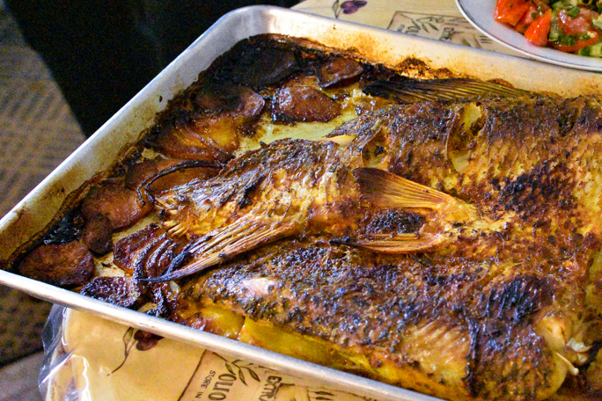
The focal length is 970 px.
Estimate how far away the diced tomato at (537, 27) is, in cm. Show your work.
Opposite edges: (547, 9), (541, 46)
Physical size ≈ 2.9 cm
Size in pixels = √((547 - 541)² + (46 - 9)²) = 37 px
Distance = focal length · physical size / size in pixels = 970 · 2.9 / 37 = 76.0 cm
